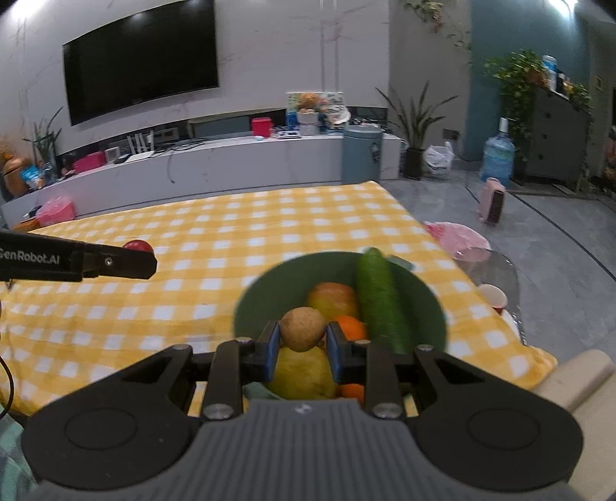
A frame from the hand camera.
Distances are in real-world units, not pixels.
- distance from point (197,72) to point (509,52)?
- approx. 263 cm
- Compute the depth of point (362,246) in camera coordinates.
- approx. 49 cm
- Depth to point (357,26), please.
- approx. 152 cm
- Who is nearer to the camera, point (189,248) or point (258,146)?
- point (189,248)
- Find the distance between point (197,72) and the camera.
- approx. 151 cm
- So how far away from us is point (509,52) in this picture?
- approx. 157 cm
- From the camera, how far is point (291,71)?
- approx. 168 cm
